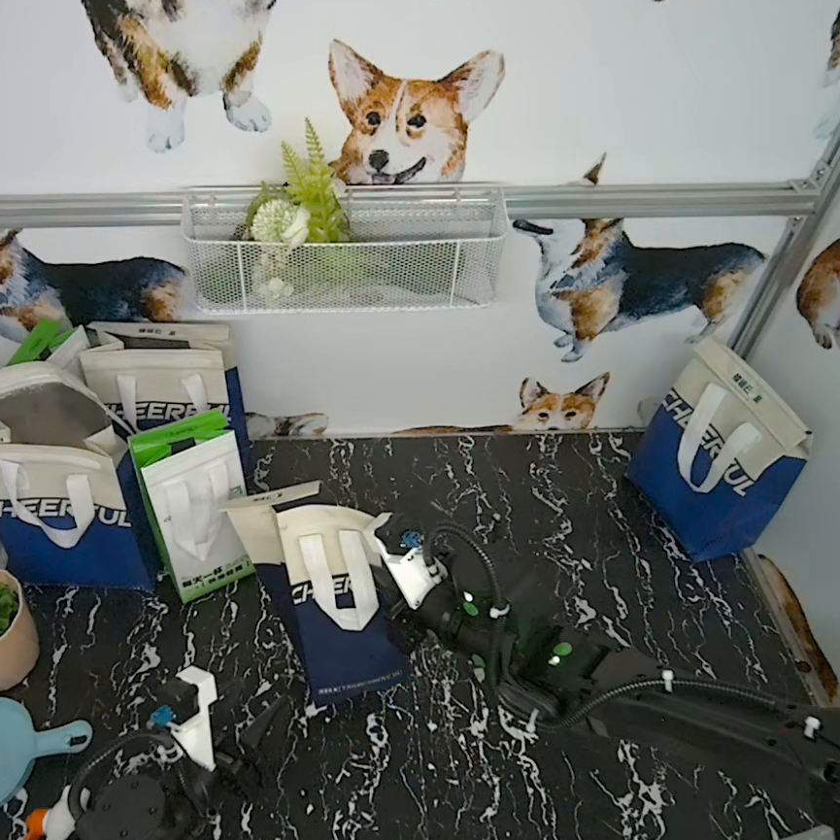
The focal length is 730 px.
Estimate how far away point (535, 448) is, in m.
1.233
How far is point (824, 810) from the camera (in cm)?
46.0
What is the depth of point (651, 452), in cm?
112.6
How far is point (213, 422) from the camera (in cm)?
88.5
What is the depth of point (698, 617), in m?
1.014
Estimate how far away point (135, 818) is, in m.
0.585
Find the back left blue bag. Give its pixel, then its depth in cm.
(61, 488), 88.6 cm
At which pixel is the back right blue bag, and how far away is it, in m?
(723, 454), 0.972 m
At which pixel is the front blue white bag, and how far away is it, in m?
(148, 378), 0.991 m
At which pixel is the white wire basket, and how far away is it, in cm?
(408, 248), 86.0 cm
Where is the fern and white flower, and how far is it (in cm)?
(308, 209), 83.6 cm
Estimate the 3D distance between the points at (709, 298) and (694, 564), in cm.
39.9
